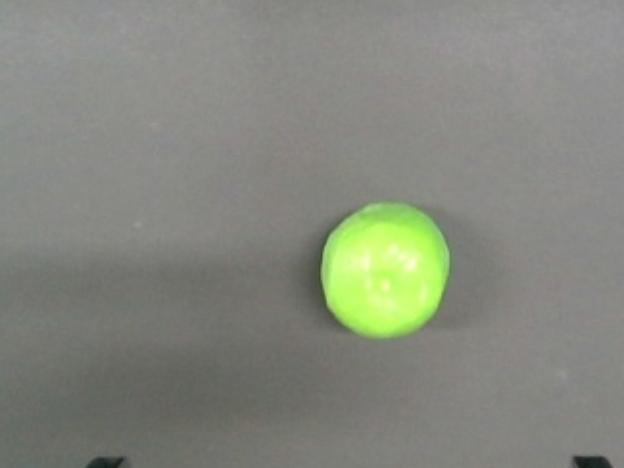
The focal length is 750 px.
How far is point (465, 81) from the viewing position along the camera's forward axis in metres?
0.445

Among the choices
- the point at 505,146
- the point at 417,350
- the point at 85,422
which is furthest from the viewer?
the point at 85,422

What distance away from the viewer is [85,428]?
516 millimetres

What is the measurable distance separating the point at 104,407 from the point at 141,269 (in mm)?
100

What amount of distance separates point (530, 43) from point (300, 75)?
141mm

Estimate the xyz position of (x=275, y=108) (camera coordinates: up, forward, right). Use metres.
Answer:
(0.077, 0.459, -0.022)

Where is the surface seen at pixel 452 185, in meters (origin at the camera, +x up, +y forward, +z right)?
(0.031, 0.459, 0.088)

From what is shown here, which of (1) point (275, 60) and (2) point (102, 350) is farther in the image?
(2) point (102, 350)

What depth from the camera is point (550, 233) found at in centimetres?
45.9

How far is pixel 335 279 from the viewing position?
41.6 cm

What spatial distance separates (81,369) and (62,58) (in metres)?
0.200

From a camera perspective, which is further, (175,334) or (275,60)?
(175,334)

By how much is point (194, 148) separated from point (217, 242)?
0.200 ft

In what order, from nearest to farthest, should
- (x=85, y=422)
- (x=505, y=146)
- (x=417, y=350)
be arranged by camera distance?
(x=505, y=146) < (x=417, y=350) < (x=85, y=422)

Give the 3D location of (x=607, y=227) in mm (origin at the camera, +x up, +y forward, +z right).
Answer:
(4, 455, 187)

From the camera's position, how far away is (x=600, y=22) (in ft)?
1.412

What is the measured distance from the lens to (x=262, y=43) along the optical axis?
0.452 meters

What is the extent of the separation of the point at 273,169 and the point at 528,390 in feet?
0.724

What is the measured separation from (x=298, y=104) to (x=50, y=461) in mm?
295

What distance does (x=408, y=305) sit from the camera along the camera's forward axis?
0.410 m

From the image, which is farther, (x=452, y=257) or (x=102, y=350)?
(x=102, y=350)

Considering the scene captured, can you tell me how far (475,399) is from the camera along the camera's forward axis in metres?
0.487

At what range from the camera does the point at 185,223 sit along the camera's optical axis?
1.573 ft
